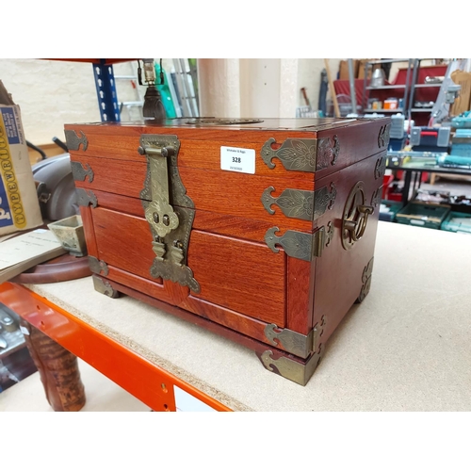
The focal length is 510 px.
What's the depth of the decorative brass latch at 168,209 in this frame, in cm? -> approx. 63.3 centimetres
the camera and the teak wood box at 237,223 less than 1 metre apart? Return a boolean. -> true
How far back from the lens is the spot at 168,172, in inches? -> approx. 24.3 inches
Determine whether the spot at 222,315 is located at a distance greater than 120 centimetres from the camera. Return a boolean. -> false
